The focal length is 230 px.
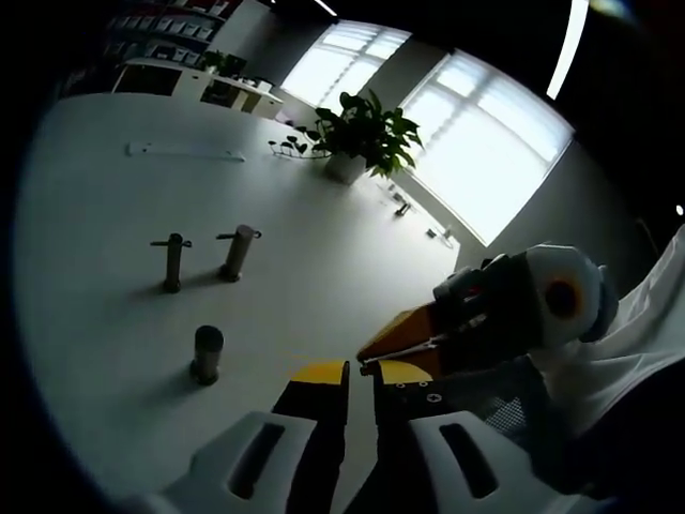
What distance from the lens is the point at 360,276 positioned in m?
0.411

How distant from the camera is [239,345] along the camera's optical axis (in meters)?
0.183

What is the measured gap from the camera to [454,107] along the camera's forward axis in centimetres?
200.4

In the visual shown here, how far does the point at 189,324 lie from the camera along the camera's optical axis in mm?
160

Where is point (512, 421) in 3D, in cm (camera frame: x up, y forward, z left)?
(-17.6, 15.9, -17.1)

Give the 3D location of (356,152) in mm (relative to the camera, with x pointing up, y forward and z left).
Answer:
(360, 687, 1)

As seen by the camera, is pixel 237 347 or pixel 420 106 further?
pixel 420 106

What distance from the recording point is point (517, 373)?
0.656 ft

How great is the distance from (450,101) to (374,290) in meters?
2.726

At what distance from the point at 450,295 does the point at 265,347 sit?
6.89 inches

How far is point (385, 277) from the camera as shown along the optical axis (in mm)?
471

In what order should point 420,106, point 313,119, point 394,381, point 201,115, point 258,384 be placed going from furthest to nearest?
point 313,119
point 420,106
point 201,115
point 258,384
point 394,381

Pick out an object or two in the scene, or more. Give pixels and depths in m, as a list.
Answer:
- bare metal pin (206, 354): 0.110 m

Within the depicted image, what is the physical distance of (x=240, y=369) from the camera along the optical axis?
0.543ft

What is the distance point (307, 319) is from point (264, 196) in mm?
272

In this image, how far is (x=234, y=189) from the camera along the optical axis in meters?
0.356

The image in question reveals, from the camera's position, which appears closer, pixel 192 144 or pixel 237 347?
pixel 237 347

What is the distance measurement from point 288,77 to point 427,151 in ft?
10.322
